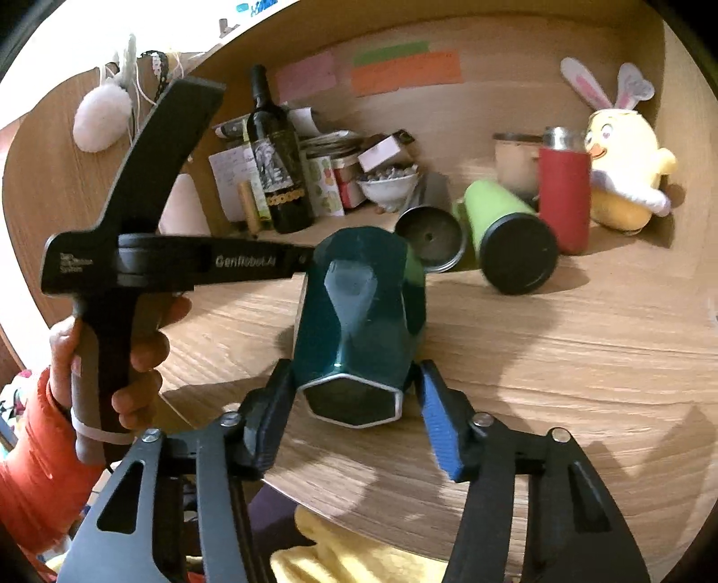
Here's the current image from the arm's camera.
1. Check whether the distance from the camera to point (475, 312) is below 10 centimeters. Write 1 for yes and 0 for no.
0
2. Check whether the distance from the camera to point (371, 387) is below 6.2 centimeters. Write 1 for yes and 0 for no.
0
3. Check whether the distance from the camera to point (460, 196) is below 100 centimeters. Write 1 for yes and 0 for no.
1
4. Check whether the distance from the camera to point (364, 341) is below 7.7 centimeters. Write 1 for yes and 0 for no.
0
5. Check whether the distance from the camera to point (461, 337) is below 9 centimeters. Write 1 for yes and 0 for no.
0
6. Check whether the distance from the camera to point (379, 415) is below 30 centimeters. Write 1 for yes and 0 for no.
1
